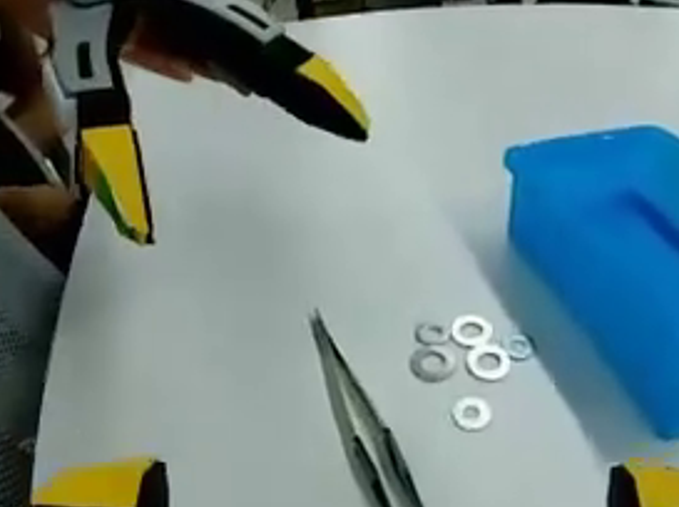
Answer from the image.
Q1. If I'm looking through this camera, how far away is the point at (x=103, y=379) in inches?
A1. 9.1 inches

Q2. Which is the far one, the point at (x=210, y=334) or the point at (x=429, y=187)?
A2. the point at (x=429, y=187)

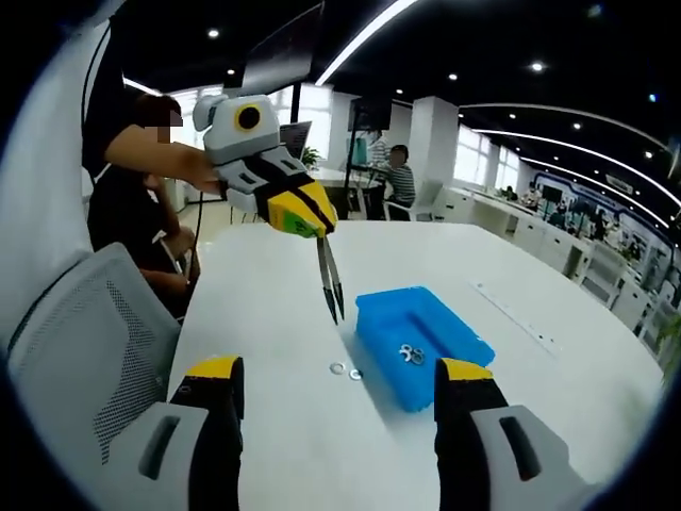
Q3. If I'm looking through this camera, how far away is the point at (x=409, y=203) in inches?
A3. 83.8 inches

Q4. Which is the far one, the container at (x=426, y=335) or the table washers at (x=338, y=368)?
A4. the container

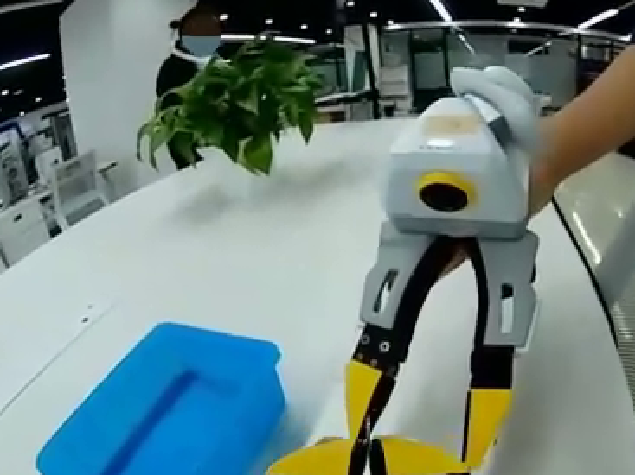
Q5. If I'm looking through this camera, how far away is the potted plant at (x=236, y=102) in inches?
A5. 24.2 inches

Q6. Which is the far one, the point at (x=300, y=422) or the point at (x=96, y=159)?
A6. the point at (x=96, y=159)

